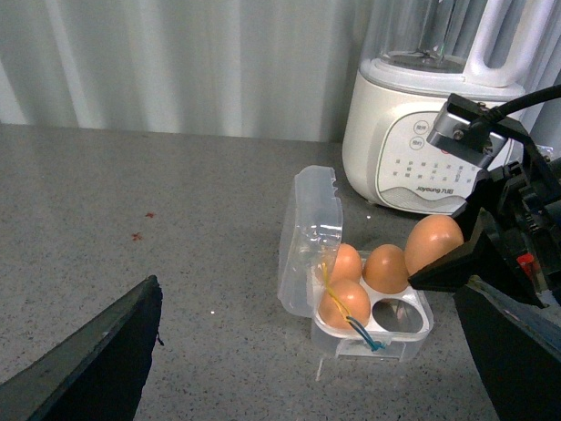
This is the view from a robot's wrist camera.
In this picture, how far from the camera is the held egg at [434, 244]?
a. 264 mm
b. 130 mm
a. 264 mm

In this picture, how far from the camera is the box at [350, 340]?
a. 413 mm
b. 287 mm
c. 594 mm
b. 287 mm

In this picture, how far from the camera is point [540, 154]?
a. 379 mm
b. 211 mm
b. 211 mm

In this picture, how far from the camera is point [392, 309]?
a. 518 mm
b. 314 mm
b. 314 mm

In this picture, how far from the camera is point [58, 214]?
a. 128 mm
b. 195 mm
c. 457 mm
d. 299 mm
c. 457 mm

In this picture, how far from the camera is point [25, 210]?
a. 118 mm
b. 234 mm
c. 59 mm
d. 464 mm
d. 464 mm

